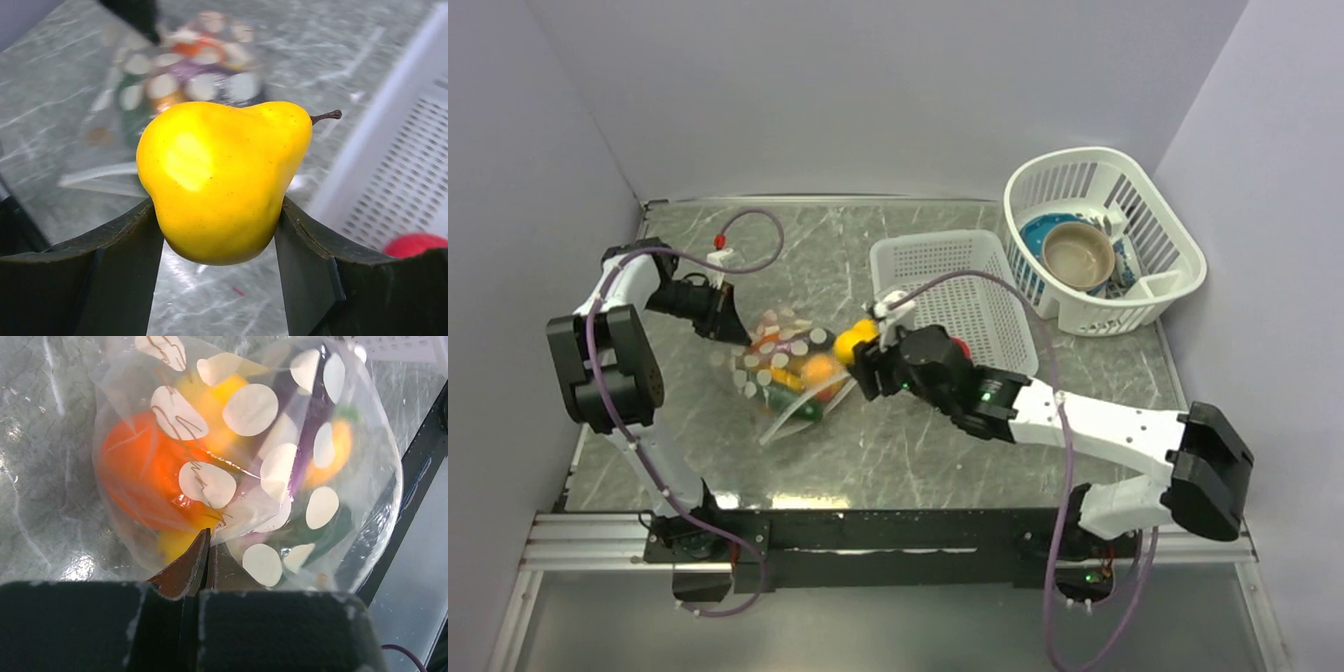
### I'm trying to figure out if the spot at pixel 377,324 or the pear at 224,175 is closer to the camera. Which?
spot at pixel 377,324

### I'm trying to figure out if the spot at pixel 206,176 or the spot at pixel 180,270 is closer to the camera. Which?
spot at pixel 206,176

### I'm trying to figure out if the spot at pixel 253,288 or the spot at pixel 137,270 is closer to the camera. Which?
spot at pixel 137,270

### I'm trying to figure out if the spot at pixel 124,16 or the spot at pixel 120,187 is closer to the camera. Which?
spot at pixel 124,16

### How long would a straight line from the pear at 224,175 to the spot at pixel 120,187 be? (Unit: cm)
30.1

